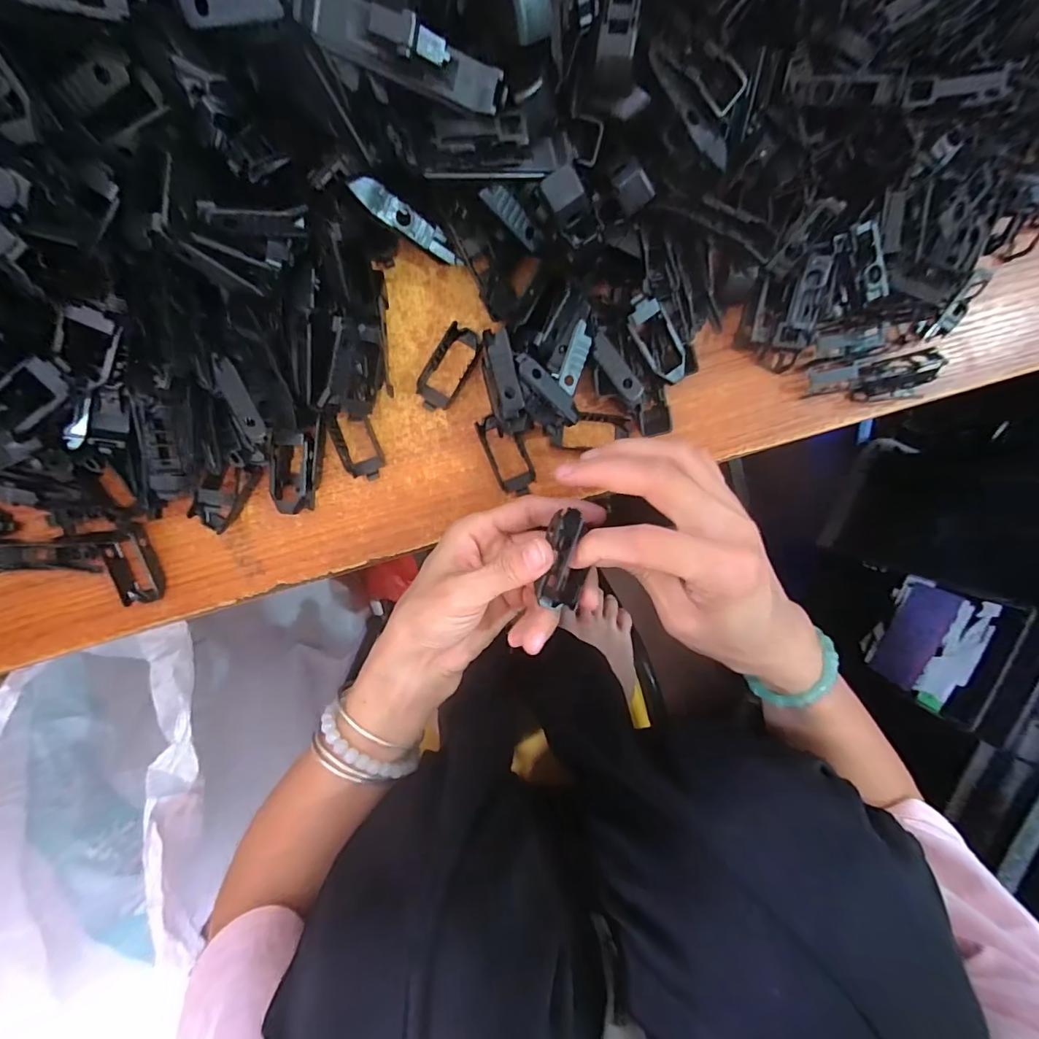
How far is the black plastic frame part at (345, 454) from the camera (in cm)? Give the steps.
Endpoints: (335, 414), (362, 478)
Real size ≈ 4.1 cm
Apparent size = √((362 - 335)² + (478 - 414)²) = 69 px
Focal length ≈ 480 px
Depth = focal length × real size / apparent size = 480 × 4.1 / 69 = 28.5 cm
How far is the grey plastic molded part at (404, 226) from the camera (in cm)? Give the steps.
Endpoints: (350, 180), (460, 264)
Real size ≈ 7.0 cm
Apparent size = √((460 - 350)² + (264 - 180)²) = 138 px
Depth = focal length × real size / apparent size = 480 × 7.0 / 138 = 24.3 cm
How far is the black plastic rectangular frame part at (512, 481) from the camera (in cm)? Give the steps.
Endpoints: (491, 415), (524, 495)
Real size ≈ 5.1 cm
Apparent size = √((524 - 491)² + (495 - 415)²) = 87 px
Depth = focal length × real size / apparent size = 480 × 5.1 / 87 = 28.1 cm
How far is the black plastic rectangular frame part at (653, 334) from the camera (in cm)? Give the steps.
Endpoints: (635, 301), (680, 382)
Real size ≈ 5.1 cm
Apparent size = √((680 - 635)² + (382 - 301)²) = 93 px
Depth = focal length × real size / apparent size = 480 × 5.1 / 93 = 26.3 cm
